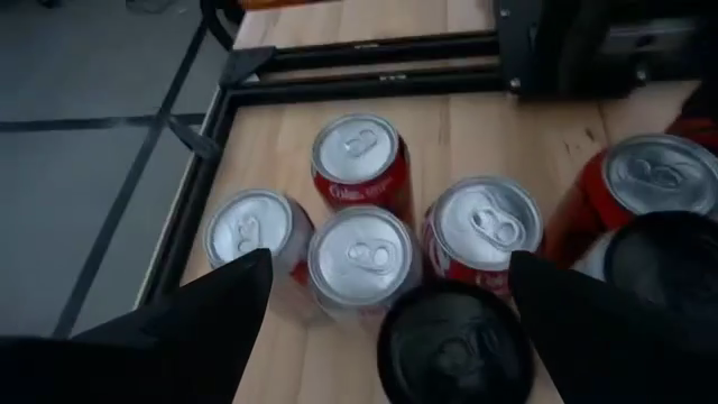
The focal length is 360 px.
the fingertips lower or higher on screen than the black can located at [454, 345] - Higher.
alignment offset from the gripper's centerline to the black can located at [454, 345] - Right by 0.023 meters, down by 0.034 meters.
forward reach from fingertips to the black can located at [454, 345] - 0.006 meters.
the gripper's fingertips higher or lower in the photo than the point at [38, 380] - Higher.
